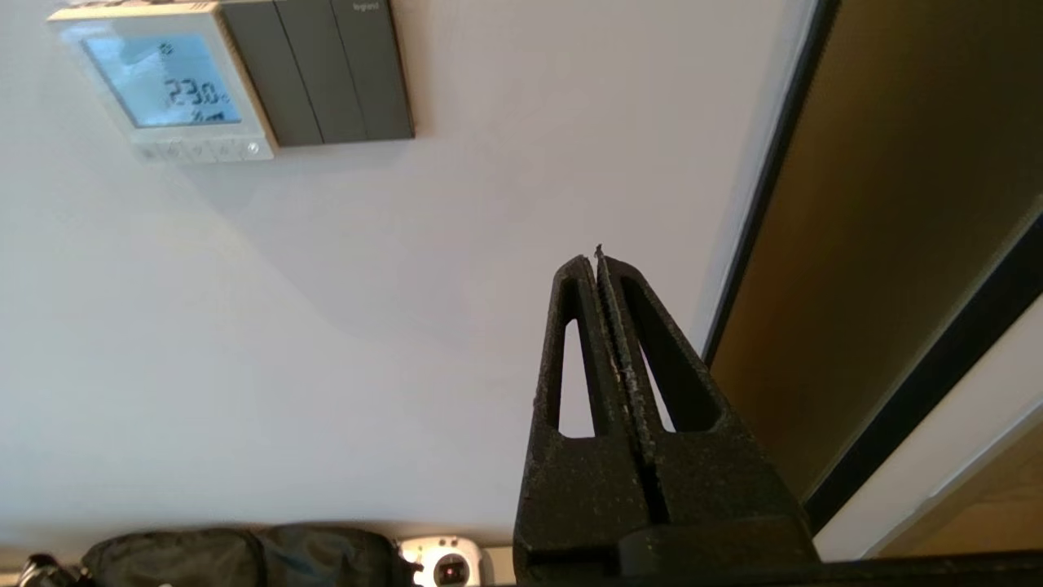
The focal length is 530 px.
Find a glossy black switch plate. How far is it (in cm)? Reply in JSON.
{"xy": [330, 68], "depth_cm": 32.9}
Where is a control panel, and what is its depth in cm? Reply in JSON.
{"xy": [164, 81], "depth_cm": 32.2}
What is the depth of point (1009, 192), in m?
0.446
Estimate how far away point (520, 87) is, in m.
0.355
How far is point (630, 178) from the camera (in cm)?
41.0
